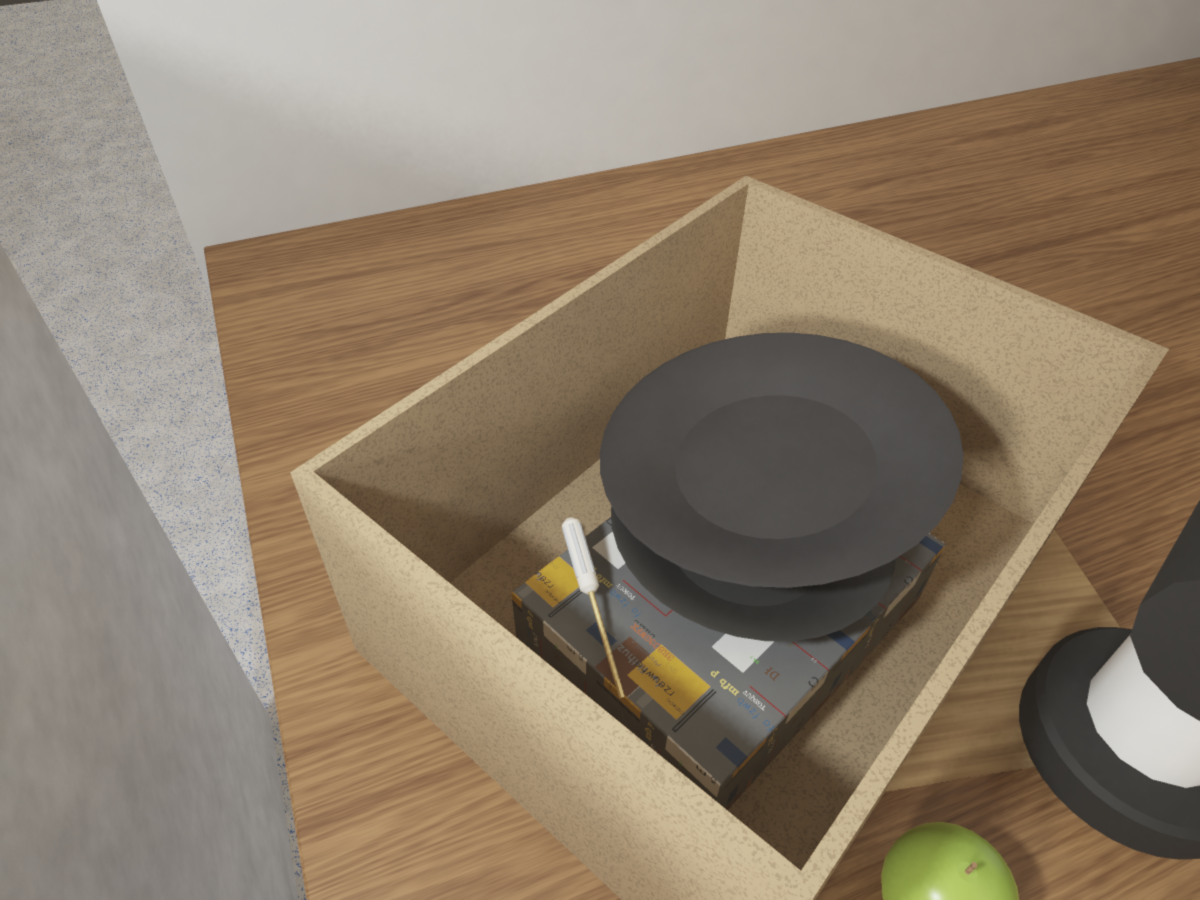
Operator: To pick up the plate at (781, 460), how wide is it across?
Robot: Around 20.9 centimetres.
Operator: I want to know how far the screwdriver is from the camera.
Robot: Around 48.4 centimetres.
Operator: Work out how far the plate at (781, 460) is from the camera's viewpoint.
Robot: Around 52.8 centimetres.
